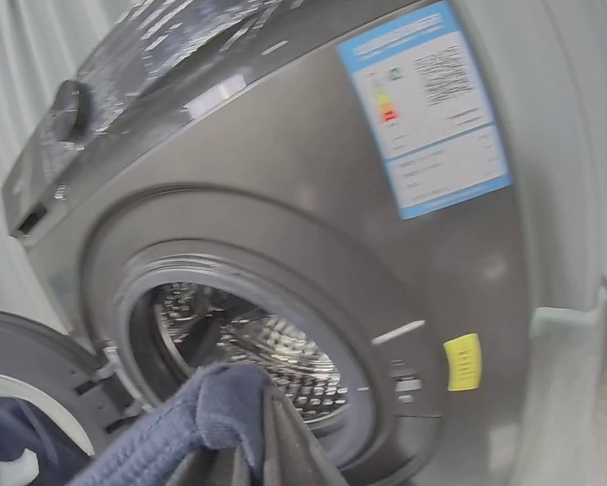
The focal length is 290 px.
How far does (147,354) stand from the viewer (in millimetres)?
362

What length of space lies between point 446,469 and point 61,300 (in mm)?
539

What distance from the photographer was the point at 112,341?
34.5 centimetres

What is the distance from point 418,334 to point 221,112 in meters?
0.21

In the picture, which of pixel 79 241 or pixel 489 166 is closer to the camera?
pixel 489 166

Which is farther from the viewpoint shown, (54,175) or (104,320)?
(104,320)

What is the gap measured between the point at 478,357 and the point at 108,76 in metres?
0.36

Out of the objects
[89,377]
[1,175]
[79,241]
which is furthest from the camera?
[1,175]

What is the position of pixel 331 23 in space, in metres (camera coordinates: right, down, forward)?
(0.021, -0.124, 0.144)

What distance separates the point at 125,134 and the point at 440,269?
10.09 inches

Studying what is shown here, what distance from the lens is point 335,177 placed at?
0.590ft

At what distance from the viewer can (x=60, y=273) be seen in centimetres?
31.1

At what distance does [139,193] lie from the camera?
224 mm

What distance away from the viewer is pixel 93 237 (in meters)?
0.27

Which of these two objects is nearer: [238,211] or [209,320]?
[238,211]

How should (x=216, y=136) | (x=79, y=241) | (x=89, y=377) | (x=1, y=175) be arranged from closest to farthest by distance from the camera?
(x=216, y=136), (x=79, y=241), (x=89, y=377), (x=1, y=175)

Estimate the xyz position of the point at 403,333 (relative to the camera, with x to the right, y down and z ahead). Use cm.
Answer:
(7.5, 6.7, 21.3)

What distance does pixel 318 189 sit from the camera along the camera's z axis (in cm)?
18.6

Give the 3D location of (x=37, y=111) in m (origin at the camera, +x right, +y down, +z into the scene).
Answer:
(-1.052, -0.540, 0.808)

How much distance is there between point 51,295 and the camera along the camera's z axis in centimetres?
34.7

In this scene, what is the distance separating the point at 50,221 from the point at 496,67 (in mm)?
446

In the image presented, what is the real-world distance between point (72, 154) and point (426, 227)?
306 mm

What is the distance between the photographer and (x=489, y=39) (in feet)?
0.42
